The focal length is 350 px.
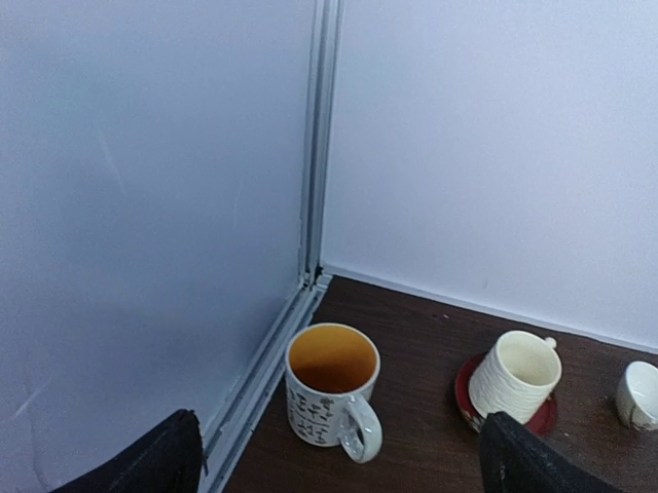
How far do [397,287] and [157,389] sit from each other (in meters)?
0.448

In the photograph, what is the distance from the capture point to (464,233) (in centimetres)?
53.3

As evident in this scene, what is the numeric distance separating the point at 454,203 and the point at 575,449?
40.6cm

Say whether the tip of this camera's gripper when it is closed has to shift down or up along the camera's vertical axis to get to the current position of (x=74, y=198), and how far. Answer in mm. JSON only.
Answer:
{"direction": "up", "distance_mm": 85}

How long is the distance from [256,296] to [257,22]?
0.332m

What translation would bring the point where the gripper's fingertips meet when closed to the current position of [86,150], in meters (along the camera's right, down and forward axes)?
(-0.139, -0.111, 0.056)

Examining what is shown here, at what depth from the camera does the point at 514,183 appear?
466 millimetres

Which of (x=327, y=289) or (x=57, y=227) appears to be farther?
(x=327, y=289)

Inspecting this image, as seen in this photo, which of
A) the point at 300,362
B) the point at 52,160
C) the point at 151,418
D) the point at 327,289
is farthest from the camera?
the point at 327,289

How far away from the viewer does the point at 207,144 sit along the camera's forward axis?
263 mm

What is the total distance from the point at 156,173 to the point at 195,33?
106 mm

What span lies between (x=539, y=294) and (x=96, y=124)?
641 millimetres

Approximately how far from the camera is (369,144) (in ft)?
1.657

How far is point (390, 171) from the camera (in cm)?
51.8

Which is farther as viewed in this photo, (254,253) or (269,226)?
(269,226)

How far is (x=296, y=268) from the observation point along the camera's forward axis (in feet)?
1.968

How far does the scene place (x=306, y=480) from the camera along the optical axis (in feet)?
1.028

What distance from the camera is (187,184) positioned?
0.833 feet

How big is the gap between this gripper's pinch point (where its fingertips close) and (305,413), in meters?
0.235

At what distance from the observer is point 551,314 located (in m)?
0.551

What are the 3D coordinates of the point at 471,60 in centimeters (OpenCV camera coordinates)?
(18.1, -26.8, 39.6)

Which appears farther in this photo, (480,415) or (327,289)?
(327,289)

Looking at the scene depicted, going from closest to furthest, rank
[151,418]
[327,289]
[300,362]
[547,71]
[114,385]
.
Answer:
[114,385] → [151,418] → [300,362] → [547,71] → [327,289]

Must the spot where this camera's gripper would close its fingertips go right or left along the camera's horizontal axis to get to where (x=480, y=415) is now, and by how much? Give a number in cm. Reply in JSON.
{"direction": "right", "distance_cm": 17.8}

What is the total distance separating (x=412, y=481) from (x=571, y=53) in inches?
22.52

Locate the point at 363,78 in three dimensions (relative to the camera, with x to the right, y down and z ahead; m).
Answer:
(0.036, -0.257, 0.453)

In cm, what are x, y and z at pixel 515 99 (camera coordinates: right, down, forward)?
(24.5, -21.9, 40.3)
